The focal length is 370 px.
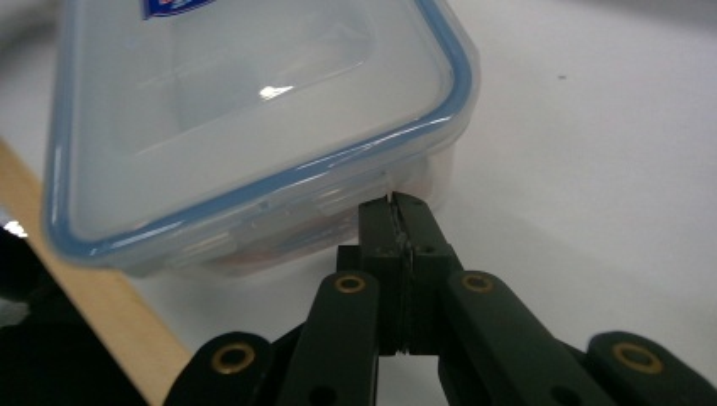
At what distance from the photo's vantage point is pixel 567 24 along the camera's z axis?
0.558 ft

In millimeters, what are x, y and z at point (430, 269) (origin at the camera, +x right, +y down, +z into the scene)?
(15, 14, 77)

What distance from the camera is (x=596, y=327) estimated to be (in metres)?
0.12

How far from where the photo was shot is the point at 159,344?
17.0 cm

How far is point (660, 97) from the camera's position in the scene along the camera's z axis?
0.15m

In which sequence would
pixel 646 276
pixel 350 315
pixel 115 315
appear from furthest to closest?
pixel 115 315 > pixel 646 276 > pixel 350 315

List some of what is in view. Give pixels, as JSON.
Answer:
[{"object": "box", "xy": [254, 119]}]

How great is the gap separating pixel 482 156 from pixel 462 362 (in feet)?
0.35

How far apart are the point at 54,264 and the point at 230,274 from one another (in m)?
0.12

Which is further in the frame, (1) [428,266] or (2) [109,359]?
(2) [109,359]

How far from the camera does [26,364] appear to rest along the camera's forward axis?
0.19 meters

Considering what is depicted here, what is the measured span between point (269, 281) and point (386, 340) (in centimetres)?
8.9

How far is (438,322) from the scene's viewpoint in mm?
74

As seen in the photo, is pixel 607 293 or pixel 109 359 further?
pixel 109 359

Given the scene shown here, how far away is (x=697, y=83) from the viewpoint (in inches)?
5.78

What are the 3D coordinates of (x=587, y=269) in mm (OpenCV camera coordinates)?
(82, 24, 131)

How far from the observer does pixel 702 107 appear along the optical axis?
0.14 metres

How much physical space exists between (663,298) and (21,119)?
0.34m
